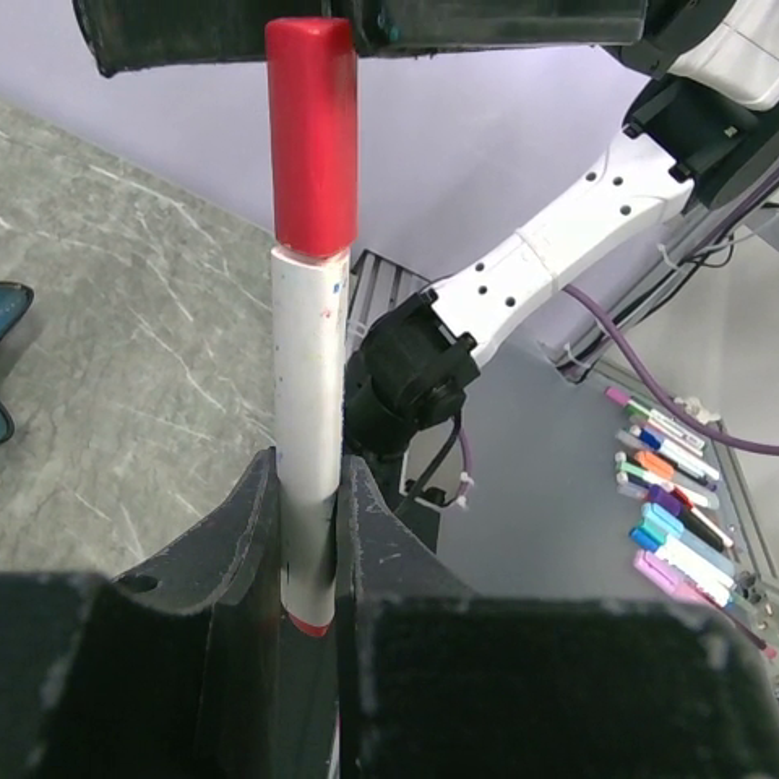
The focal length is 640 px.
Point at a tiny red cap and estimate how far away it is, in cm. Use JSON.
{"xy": [310, 57], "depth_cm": 7.8}
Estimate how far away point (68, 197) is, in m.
0.62
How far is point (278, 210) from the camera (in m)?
0.09
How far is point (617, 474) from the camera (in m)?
0.71
